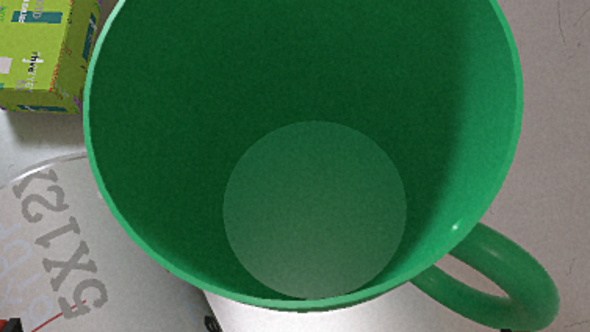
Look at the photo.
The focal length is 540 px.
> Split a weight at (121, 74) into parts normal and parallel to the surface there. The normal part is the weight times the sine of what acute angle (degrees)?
1
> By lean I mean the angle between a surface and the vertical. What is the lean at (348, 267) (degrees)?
90
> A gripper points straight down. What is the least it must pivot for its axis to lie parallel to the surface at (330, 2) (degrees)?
3
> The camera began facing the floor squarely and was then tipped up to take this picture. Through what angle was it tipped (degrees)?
18
